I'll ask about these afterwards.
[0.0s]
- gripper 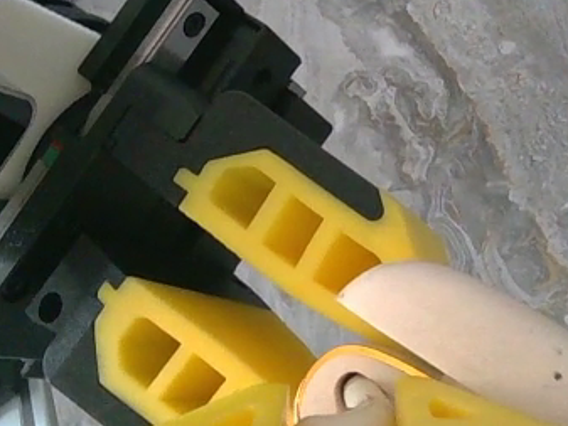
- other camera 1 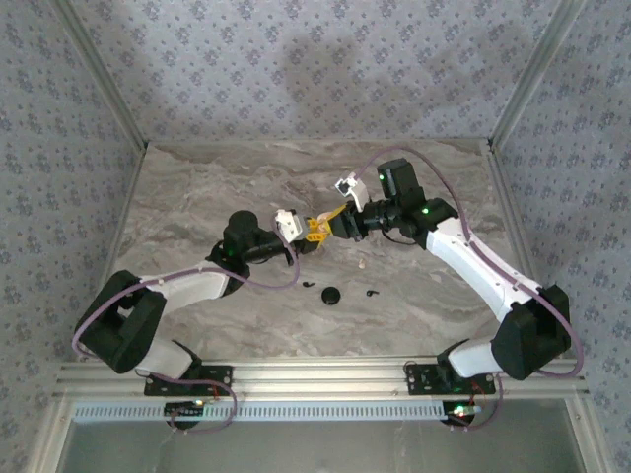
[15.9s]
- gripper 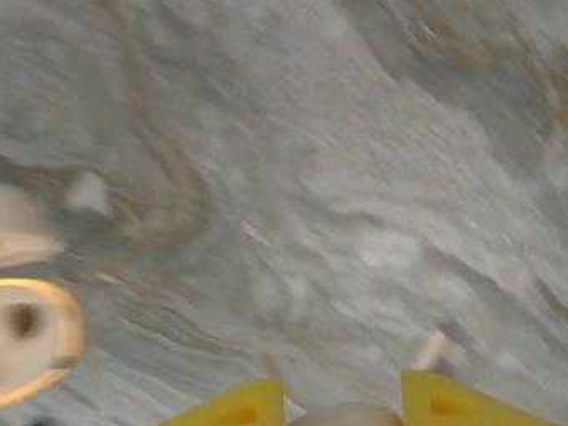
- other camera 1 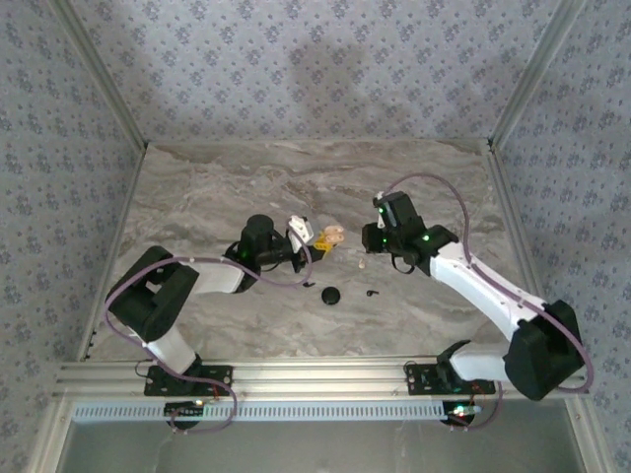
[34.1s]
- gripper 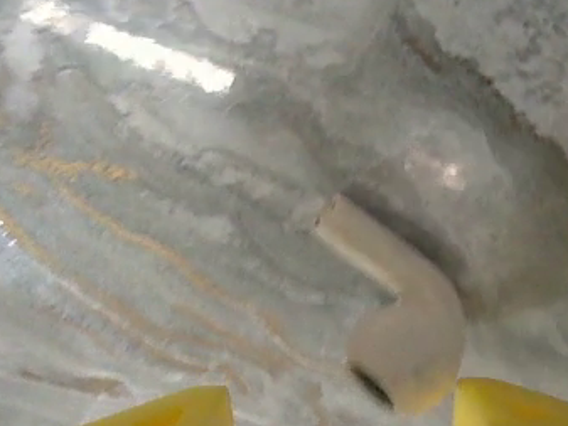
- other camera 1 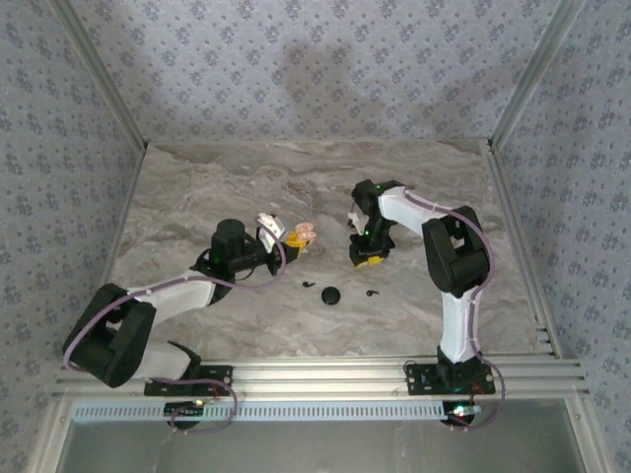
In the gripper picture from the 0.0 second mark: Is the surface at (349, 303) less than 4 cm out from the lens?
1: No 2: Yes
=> 1
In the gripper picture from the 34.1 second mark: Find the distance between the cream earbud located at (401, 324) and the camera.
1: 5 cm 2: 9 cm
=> 2
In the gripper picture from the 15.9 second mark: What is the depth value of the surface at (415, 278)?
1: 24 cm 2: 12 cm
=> 1
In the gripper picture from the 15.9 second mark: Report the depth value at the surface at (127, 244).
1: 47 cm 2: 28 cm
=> 2
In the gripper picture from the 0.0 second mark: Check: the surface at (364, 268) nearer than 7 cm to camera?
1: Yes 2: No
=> 2
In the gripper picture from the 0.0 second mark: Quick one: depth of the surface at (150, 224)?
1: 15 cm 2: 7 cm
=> 1
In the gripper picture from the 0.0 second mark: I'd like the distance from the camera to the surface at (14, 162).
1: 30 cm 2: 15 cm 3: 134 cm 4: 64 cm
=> 2
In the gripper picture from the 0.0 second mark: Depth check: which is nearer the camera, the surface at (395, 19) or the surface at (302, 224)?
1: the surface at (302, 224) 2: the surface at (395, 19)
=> 1
